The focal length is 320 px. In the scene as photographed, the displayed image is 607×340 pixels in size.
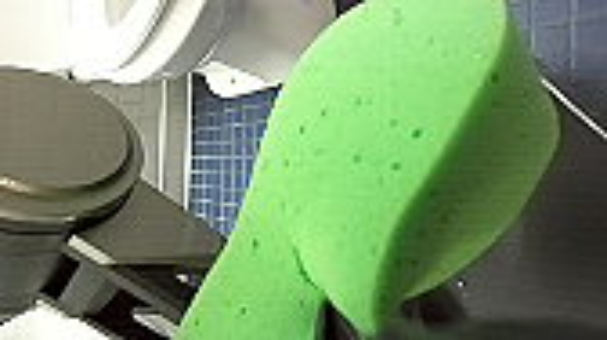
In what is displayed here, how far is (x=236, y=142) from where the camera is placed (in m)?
1.05

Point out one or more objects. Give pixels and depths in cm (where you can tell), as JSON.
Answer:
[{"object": "white toilet", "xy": [164, 37], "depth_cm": 54.0}, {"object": "bright green sponge", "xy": [399, 153]}]

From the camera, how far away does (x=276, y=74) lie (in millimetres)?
850

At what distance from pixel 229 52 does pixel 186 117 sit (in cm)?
56.3

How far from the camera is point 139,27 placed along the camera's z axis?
0.52 meters

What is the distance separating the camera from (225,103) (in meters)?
1.09

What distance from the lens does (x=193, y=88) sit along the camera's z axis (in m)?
1.23

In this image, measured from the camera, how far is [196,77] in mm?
1212

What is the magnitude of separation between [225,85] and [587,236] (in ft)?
3.25

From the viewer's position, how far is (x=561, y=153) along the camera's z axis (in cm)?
27.6

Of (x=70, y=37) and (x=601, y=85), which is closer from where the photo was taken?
(x=601, y=85)

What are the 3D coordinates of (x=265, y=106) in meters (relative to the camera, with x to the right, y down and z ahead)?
(-0.089, -0.201, 0.961)

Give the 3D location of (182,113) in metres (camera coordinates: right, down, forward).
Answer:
(-0.434, -0.227, 1.217)

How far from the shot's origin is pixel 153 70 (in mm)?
615

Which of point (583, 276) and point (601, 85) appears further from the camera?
point (601, 85)

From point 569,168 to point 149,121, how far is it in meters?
1.16

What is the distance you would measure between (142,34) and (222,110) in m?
0.58

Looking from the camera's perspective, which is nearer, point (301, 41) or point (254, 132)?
point (301, 41)
